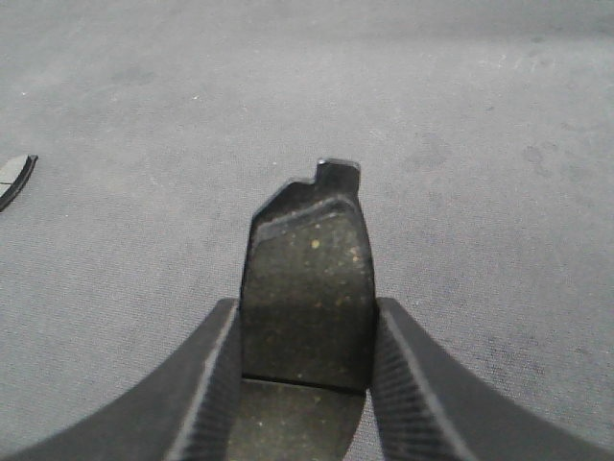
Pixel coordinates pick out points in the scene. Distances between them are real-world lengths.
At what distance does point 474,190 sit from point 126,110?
0.45 meters

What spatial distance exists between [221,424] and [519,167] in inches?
17.88

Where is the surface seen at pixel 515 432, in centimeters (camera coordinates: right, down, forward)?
(2.8, 2.9, 6.5)

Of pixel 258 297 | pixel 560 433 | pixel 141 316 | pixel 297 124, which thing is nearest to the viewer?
pixel 560 433

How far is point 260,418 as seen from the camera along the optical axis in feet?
0.41

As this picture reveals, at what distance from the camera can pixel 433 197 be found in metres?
0.47

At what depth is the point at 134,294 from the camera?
44.9 cm

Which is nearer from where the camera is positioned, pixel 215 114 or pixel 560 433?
pixel 560 433

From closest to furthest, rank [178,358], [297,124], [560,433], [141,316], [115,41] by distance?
[560,433] → [178,358] → [141,316] → [297,124] → [115,41]

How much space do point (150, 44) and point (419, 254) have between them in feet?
1.81

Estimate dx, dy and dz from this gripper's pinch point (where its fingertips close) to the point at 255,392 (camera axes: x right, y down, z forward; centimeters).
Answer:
(-1.3, 1.6, 0.3)

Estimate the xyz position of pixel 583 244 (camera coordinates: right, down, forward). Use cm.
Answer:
(23.9, 2.6, 41.2)

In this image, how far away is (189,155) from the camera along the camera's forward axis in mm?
562

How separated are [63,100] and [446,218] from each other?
551mm

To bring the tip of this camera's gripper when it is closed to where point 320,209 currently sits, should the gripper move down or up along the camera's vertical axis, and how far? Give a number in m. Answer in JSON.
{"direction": "up", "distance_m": 0.031}

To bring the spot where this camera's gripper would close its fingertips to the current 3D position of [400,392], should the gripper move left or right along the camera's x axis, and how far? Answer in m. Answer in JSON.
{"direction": "right", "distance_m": 0.018}

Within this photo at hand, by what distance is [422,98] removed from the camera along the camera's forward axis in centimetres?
56.7

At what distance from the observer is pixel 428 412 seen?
7.3 centimetres

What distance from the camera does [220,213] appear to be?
496 millimetres

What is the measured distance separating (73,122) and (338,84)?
1.166 feet

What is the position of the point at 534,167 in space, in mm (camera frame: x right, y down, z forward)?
(227, -47, 475)

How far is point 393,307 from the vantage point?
10.7 centimetres

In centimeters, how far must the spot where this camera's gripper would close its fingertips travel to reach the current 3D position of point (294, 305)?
0.8

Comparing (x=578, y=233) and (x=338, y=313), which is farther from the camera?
(x=578, y=233)

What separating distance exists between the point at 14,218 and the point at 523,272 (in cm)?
52.9

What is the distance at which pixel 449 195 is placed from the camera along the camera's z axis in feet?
1.53

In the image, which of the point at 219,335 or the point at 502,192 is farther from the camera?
the point at 502,192
